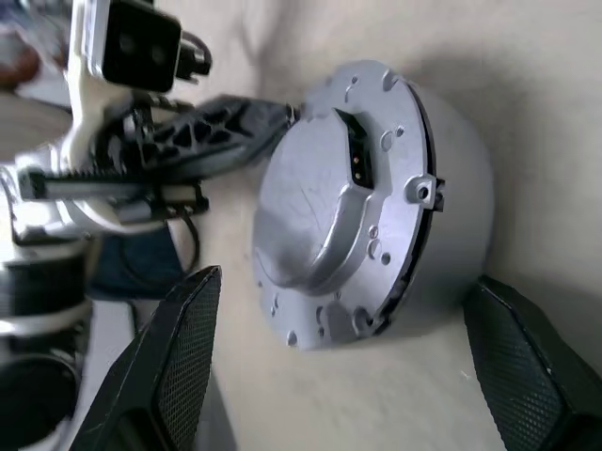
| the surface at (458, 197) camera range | 84 mm |
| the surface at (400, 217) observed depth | 84 mm |
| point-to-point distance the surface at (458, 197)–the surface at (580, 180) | 28 mm |
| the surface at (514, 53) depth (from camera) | 97 mm |
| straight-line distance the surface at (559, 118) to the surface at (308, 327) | 83 mm |
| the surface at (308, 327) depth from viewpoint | 106 mm |
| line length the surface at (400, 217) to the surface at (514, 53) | 57 mm |
